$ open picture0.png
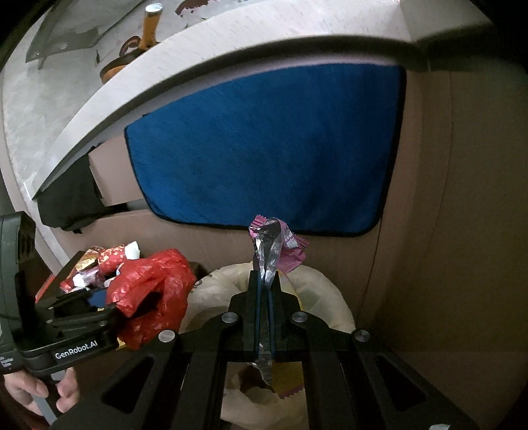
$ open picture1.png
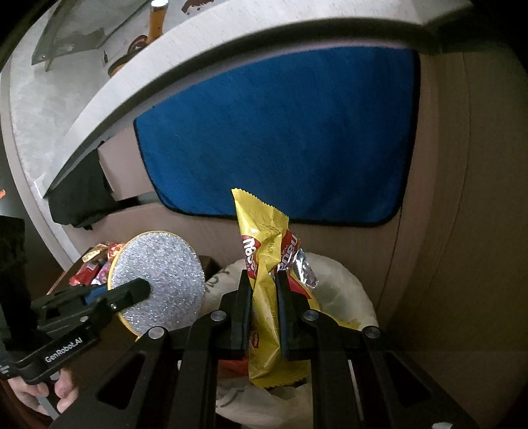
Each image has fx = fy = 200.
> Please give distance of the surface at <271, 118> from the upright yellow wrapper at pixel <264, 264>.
15.8 centimeters.
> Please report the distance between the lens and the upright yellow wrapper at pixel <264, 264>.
10.7 centimeters.
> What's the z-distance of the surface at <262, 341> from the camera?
8.6 centimeters.
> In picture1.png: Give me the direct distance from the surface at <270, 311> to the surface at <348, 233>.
20.4 centimeters.
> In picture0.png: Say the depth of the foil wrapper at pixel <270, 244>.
12.0 centimeters.
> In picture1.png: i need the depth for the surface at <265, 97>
18.1 centimeters.
